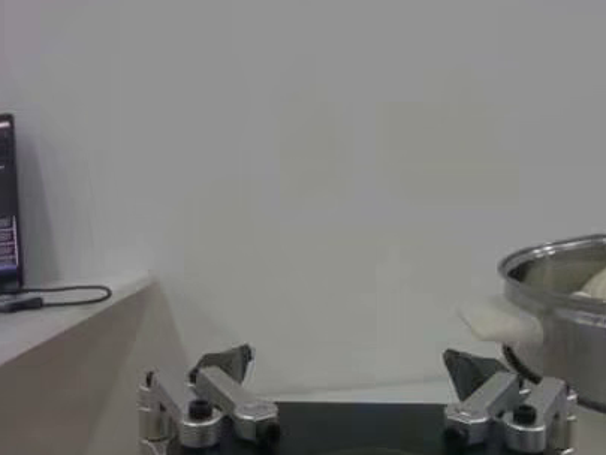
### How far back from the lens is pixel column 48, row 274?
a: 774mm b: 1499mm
a

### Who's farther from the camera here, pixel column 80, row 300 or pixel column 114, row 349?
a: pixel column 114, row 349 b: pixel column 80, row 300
a

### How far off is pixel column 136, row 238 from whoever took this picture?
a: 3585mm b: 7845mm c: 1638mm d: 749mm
d

